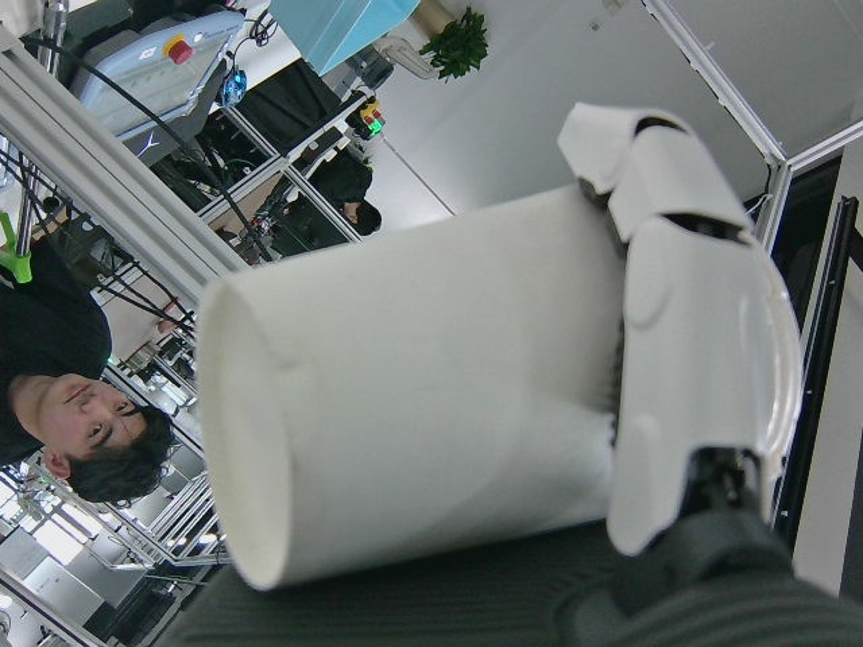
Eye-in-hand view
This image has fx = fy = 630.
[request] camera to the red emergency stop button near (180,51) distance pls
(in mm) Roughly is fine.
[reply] 787
